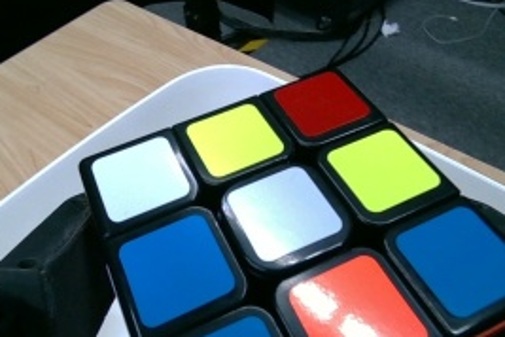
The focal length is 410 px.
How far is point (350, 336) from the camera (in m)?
0.064
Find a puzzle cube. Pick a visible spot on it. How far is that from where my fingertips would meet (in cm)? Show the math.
Where the fingertips would meet: at (268, 224), depth: about 11.2 cm
Puzzle cube: at (307, 247), depth: about 7.2 cm
Forward = object depth - fingertip depth = 7.2 - 11.2 = -4.0 cm
Right of the fingertips: about 0.4 cm
Down from the fingertips: about 0.2 cm
Straight-line distance = sqrt(forward^2 + right^2 + down^2) = sqrt((-4.0)^2 + 0.4^2 + 0.2^2) = 4.0 cm
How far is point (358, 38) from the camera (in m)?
1.490
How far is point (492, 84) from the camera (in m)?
1.310
